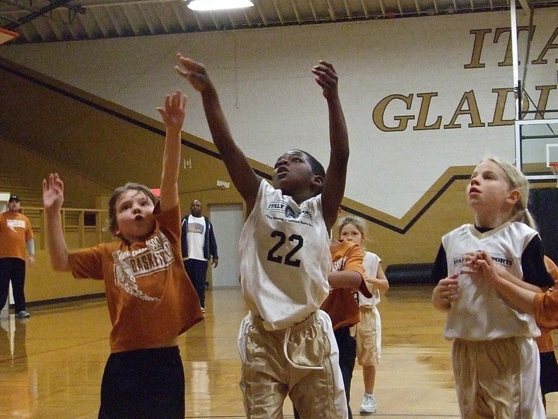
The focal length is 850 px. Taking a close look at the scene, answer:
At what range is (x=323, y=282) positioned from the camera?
10.9ft

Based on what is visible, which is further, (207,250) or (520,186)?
(207,250)

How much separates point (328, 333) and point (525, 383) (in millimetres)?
790

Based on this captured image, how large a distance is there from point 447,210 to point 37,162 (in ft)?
32.3

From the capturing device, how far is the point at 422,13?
1876cm

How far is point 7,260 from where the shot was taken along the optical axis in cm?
1288

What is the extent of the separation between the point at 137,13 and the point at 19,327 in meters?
10.2

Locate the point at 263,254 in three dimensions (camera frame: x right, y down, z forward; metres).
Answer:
(-0.06, 0.17, 3.29)

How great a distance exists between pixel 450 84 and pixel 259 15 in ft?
15.1

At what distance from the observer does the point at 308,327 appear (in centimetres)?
325

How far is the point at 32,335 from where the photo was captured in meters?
11.1

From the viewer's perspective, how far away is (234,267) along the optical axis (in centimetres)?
2047

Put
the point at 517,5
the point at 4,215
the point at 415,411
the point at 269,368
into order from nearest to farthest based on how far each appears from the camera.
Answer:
the point at 269,368 < the point at 415,411 < the point at 4,215 < the point at 517,5

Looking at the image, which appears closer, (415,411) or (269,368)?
(269,368)

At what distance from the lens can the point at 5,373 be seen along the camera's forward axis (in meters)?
7.87

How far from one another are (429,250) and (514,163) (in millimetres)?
2859

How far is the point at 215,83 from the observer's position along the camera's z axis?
19.7m

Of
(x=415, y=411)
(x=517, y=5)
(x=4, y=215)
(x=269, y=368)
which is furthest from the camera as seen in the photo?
(x=517, y=5)

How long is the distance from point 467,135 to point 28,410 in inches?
557

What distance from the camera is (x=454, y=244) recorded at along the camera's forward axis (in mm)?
3593

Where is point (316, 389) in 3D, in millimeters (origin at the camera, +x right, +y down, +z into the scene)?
(141, 673, 3198)

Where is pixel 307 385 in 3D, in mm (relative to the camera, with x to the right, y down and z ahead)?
(109, 662, 3208)

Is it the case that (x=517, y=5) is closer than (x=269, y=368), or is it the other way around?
(x=269, y=368)
